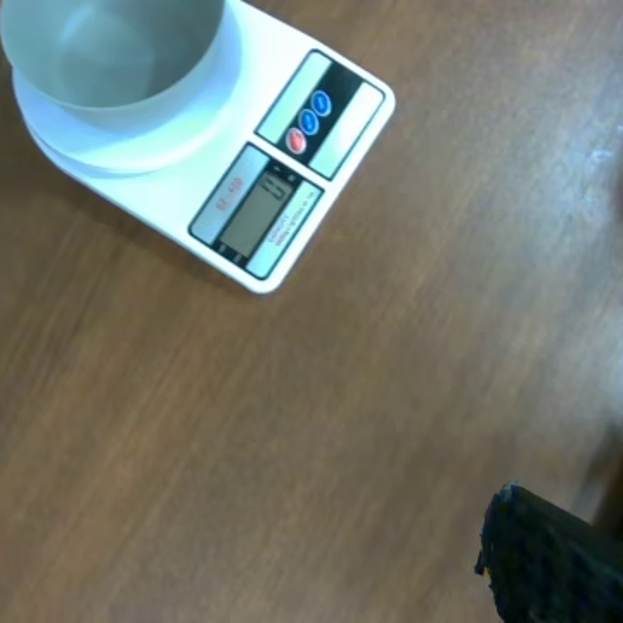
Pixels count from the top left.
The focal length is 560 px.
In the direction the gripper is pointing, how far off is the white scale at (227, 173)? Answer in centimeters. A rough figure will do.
It's 27 cm.
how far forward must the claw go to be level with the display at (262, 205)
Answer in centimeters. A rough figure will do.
26 cm.
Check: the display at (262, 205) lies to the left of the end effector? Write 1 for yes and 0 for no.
0
